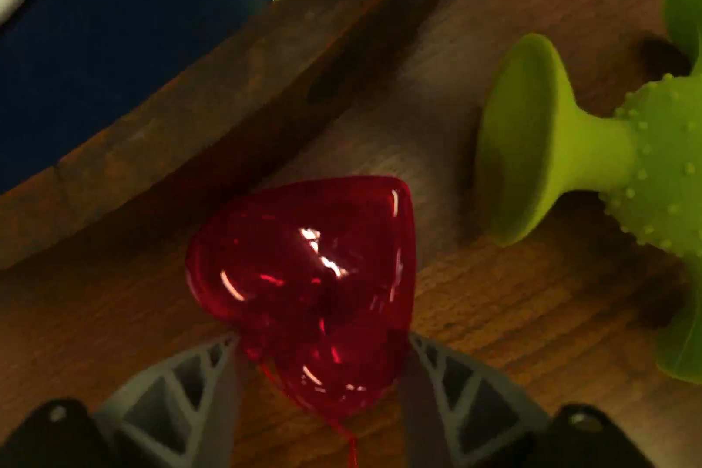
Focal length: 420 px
> For a 2 cm opening, is the red translucent faceted heart narrow enough?
No.
